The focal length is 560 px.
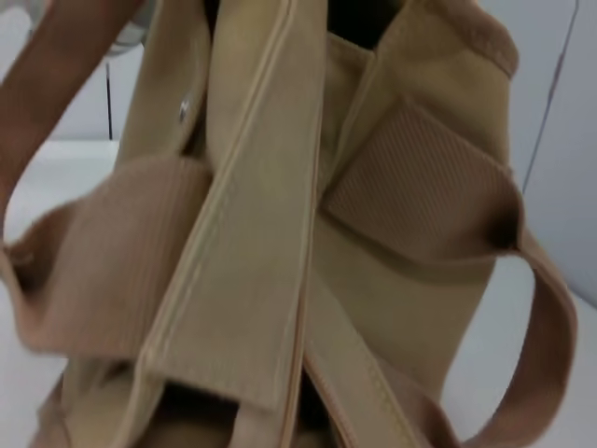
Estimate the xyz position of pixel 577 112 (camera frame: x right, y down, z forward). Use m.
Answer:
(0.287, -0.119, 0.599)

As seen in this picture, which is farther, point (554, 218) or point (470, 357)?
point (554, 218)

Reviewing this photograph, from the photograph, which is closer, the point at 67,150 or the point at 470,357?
the point at 470,357

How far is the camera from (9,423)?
39.7cm

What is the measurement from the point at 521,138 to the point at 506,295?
18.6 cm

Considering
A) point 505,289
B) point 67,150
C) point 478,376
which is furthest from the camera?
point 67,150

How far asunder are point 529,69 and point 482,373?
35.1 centimetres

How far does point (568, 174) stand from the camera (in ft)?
2.123

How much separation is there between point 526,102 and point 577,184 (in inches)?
4.32

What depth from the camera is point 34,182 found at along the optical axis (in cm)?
67.4

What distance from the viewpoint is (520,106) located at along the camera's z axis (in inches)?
26.26

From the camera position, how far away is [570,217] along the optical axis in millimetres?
660

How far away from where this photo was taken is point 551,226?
687 millimetres

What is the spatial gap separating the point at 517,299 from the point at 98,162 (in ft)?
1.786

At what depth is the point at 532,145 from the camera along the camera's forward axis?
2.154ft

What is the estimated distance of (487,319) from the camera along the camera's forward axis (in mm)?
588

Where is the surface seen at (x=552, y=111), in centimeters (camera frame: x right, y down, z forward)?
(27.3, -12.6, 62.8)
